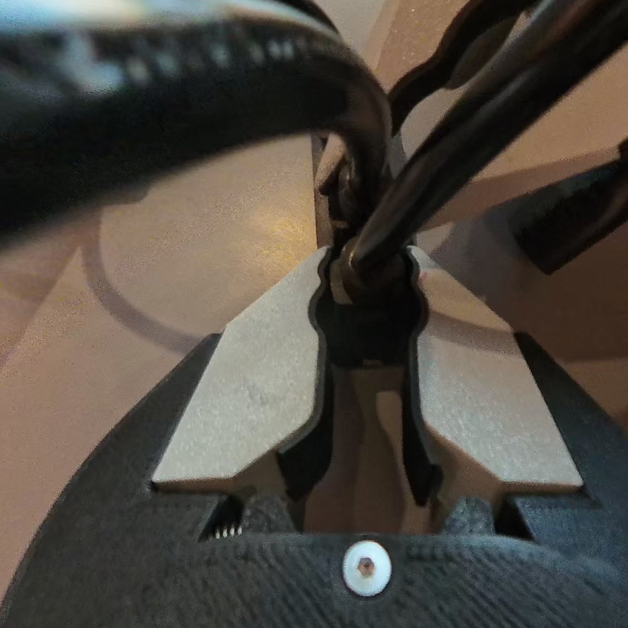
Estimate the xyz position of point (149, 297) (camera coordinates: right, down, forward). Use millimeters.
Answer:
(-70, -9, 190)

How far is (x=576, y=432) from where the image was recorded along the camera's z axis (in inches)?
2.61

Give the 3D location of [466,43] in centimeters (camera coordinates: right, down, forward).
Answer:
(3.7, -6.6, 8.8)

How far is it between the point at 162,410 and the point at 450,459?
5.4 cm

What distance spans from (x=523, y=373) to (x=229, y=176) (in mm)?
165

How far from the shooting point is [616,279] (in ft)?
0.522

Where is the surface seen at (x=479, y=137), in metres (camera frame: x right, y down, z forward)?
(0.028, -0.029, 0.061)

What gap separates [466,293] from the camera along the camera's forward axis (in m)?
0.103

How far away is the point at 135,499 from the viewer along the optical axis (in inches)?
2.67

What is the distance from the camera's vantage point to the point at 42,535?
0.065m

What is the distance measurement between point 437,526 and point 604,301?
0.387 feet

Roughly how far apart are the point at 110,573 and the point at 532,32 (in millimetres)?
91

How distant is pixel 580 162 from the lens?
0.079 meters

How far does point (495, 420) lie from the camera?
71 mm

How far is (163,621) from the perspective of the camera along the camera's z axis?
0.166 ft

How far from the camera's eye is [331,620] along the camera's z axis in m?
0.048
